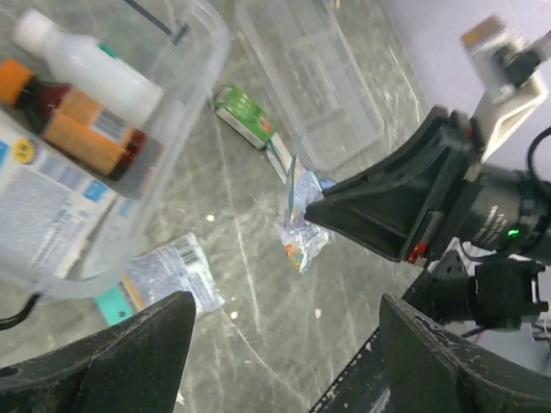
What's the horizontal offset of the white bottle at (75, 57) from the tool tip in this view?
left by 16.8 centimetres

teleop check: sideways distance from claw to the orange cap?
left by 19.8 centimetres

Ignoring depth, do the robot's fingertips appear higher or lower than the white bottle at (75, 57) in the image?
lower

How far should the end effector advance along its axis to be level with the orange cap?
roughly 17.8 centimetres

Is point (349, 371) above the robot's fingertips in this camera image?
no

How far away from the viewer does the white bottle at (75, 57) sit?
roughly 29.2 centimetres

